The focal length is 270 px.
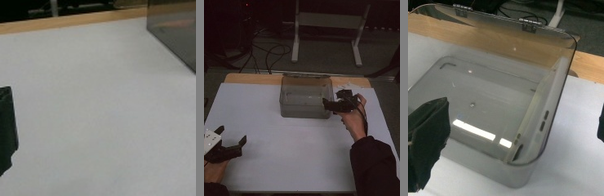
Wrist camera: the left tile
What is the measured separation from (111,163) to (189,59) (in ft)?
0.556

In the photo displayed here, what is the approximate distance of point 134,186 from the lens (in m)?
0.191

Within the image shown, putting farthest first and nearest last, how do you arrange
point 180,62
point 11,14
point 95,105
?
point 11,14 > point 180,62 > point 95,105

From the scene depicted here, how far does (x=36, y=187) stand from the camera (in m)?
0.196

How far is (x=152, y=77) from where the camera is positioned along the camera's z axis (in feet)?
0.987

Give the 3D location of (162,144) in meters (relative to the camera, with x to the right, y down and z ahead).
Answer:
(0.054, 0.039, 0.221)

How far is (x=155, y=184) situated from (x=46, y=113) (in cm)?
12.1

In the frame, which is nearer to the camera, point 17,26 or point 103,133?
point 103,133

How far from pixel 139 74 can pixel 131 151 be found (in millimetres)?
115

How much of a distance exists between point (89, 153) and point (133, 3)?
0.360 m

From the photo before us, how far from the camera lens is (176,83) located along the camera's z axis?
291mm

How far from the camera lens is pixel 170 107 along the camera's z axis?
10.17 inches

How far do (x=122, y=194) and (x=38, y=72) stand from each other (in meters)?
0.182

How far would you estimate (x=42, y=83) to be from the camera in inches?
11.73

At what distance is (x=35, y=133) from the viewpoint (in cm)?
23.8

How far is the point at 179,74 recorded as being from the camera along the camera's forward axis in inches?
11.97

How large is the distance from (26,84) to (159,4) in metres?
0.200

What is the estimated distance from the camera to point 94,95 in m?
0.278

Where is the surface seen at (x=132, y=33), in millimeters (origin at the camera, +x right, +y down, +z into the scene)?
(52, -95, 393)

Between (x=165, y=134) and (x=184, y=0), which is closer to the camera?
(x=165, y=134)

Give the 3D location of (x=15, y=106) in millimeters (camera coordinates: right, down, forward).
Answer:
(-79, 8, 268)

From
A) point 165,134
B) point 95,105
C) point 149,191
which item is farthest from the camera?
point 95,105

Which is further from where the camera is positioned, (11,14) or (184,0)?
(11,14)
